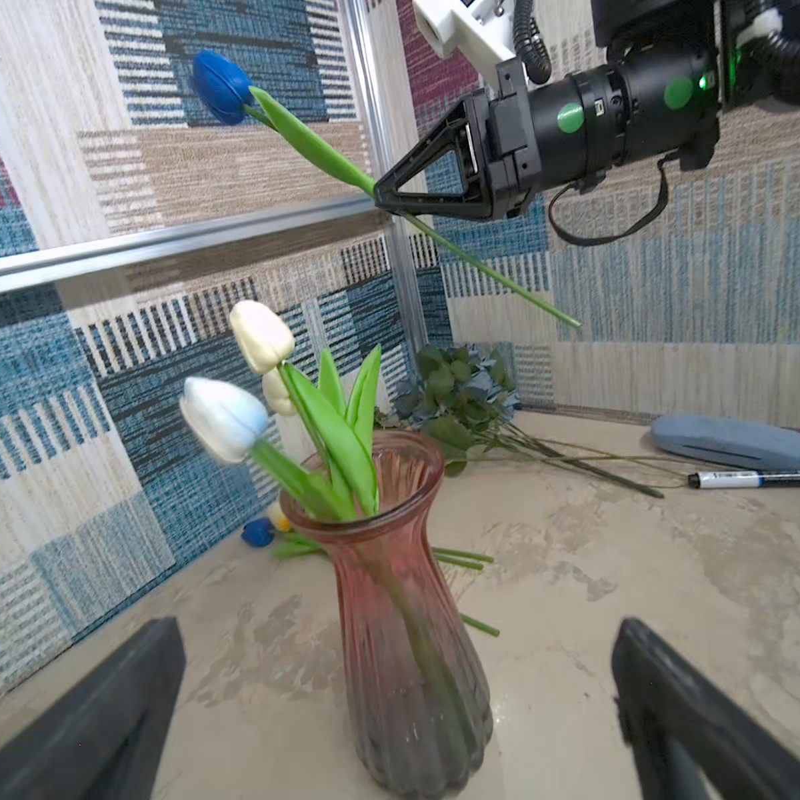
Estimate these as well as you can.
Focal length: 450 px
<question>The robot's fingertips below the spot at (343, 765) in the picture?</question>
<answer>no</answer>
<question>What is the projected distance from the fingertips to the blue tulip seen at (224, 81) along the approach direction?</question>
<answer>approximately 29.4 cm</answer>
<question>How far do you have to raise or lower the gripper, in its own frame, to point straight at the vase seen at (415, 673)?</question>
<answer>down 18.2 cm</answer>
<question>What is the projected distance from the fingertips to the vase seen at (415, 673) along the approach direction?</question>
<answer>approximately 10.9 cm</answer>
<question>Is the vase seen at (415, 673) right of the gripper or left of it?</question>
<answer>right</answer>
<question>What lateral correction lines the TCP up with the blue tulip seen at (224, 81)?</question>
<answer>left 10.8 cm</answer>
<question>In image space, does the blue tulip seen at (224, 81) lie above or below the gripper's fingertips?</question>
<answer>above</answer>
